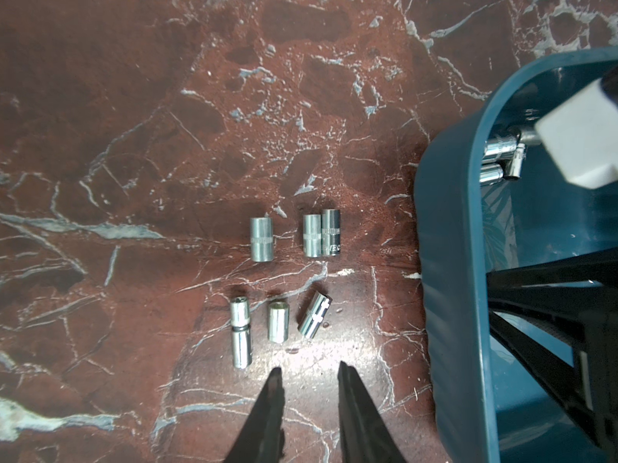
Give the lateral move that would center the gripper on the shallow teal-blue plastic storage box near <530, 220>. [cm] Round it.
right: 16 centimeters

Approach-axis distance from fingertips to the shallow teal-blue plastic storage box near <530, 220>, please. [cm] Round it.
11 centimeters

